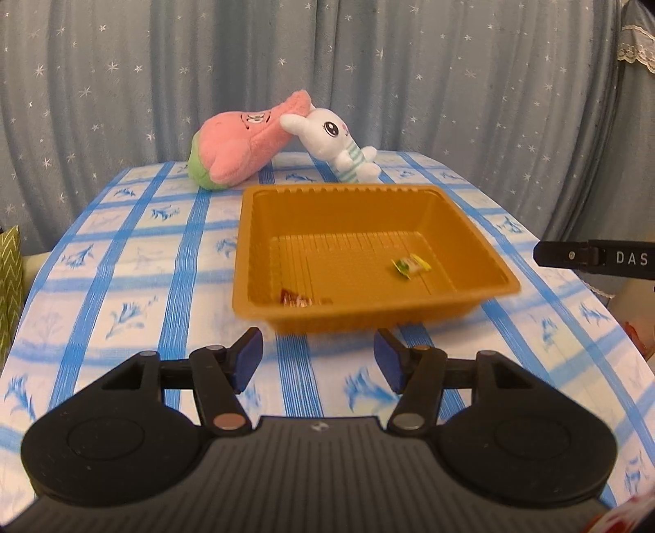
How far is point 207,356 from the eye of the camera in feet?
0.30

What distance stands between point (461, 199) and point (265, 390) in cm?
49.8

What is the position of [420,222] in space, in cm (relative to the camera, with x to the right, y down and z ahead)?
(14.3, -5.3, 41.6)

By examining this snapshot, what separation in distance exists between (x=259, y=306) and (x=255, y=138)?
34.9 centimetres

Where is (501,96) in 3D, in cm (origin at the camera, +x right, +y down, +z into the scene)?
(61.1, -55.0, 78.9)

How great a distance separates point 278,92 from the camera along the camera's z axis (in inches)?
23.74

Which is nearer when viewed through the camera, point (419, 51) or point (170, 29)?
point (170, 29)

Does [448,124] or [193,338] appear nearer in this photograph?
[193,338]

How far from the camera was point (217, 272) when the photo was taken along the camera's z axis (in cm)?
34.1

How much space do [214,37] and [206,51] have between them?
0.04m

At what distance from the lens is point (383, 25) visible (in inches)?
21.03

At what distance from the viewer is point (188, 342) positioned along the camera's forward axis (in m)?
0.26

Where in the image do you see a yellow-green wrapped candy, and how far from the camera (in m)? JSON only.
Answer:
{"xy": [410, 264], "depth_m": 0.350}

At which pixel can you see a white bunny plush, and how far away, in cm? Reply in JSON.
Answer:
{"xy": [336, 143], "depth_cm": 47.4}

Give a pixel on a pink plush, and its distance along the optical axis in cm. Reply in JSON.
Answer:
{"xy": [242, 148], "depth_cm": 44.9}

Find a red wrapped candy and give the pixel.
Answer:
(298, 300)

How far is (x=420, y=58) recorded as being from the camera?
0.66 meters

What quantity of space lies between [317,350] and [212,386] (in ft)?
0.66

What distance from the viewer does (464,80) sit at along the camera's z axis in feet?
2.27

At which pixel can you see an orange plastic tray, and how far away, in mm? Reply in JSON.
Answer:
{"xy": [470, 229], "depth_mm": 330}

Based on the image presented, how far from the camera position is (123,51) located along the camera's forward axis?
469 mm

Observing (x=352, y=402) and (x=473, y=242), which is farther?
(x=473, y=242)
